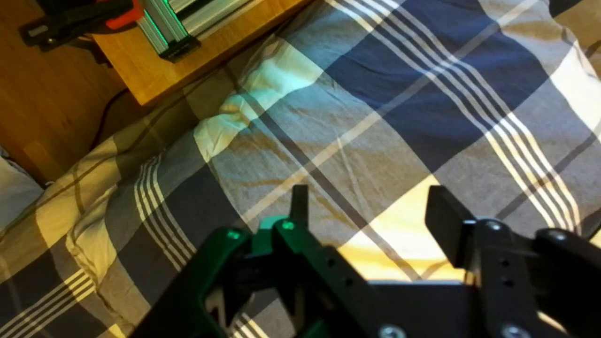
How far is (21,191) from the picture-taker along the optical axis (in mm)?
1135

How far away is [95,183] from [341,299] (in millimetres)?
621

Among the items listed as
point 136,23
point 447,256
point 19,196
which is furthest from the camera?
point 19,196

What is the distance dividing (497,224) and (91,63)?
135.6 cm

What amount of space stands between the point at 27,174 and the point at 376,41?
1348 mm

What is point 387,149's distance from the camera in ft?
1.19

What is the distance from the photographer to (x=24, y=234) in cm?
54.7

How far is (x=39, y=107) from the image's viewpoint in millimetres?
1183

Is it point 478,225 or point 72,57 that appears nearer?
point 478,225

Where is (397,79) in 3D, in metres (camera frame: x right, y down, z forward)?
(0.104, -0.100, 0.378)

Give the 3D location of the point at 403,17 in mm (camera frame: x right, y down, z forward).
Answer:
(113, -173, 388)

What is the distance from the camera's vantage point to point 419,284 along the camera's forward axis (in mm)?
96

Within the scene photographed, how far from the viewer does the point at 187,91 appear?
551mm

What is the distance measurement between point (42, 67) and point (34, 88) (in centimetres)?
7.9

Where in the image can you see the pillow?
(375, 108)

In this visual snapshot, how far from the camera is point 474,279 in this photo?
98 millimetres

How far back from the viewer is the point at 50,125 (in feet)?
3.91

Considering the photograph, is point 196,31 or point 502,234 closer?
point 502,234
